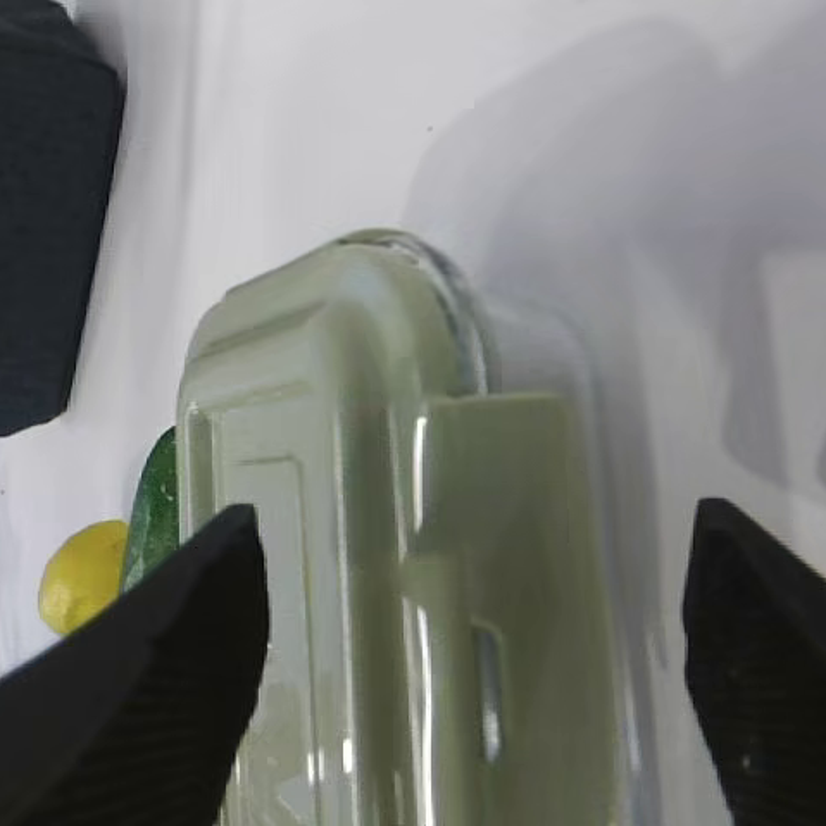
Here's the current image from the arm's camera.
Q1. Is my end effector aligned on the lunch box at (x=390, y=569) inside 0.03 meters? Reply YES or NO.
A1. YES

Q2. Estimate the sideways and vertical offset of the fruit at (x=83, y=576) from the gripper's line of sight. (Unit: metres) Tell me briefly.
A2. 0.165 meters to the left and 0.158 meters down, roughly.

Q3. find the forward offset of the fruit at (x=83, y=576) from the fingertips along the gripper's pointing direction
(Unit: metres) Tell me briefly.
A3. Around 0.207 meters forward.

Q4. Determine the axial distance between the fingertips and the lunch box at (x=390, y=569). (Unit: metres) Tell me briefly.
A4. 0.016 meters or so.

